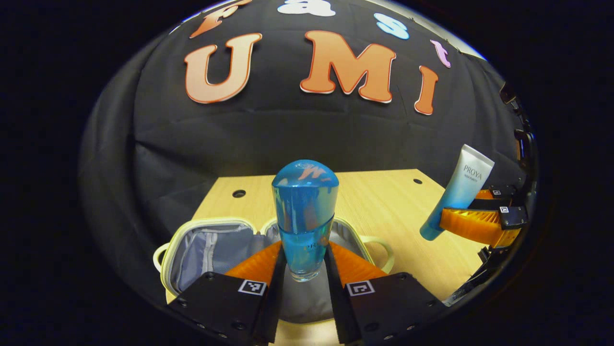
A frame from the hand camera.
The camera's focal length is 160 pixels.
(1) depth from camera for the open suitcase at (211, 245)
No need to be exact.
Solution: 31 centimetres.
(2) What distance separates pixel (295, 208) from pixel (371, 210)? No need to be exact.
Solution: 50 centimetres.
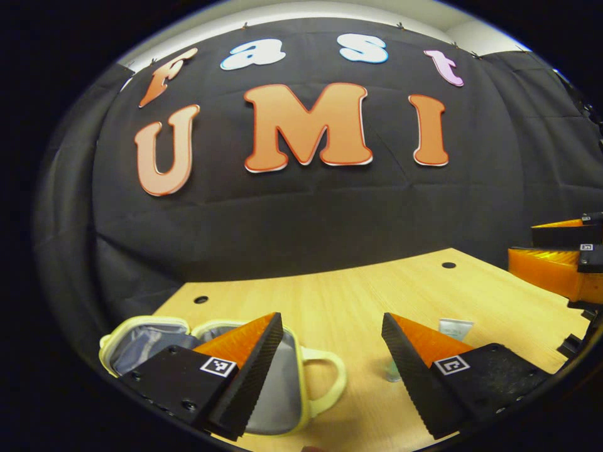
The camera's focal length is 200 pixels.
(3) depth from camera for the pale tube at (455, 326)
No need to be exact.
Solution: 19 centimetres.
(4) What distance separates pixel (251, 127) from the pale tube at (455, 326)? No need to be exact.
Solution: 73 centimetres.
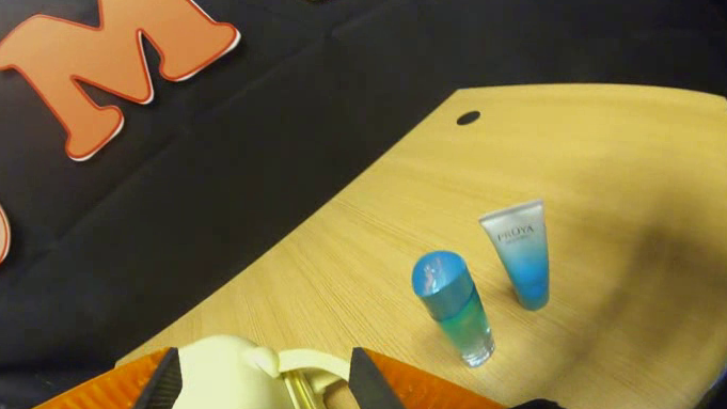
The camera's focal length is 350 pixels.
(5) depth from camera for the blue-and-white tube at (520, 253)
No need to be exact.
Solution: 26 centimetres.
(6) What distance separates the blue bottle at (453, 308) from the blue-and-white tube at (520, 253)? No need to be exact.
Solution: 8 centimetres.
